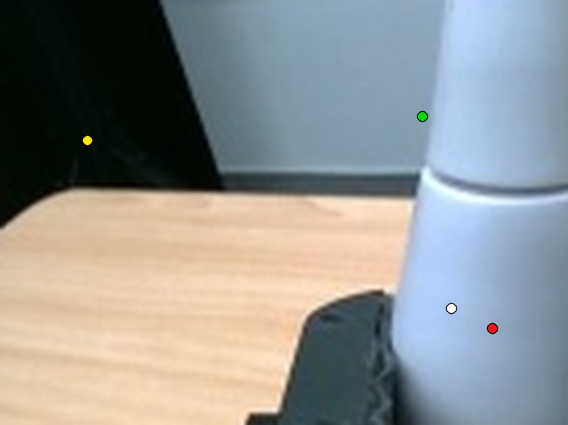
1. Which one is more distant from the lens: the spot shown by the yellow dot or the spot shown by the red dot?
The spot shown by the yellow dot is deeper.
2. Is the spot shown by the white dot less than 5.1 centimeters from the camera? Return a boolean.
false
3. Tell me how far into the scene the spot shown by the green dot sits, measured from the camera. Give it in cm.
About 145.0 centimeters from the camera.
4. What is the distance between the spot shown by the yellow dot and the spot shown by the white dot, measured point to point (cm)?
141.4 centimeters
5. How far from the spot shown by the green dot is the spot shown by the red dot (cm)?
Best guess: 139.3 centimeters.
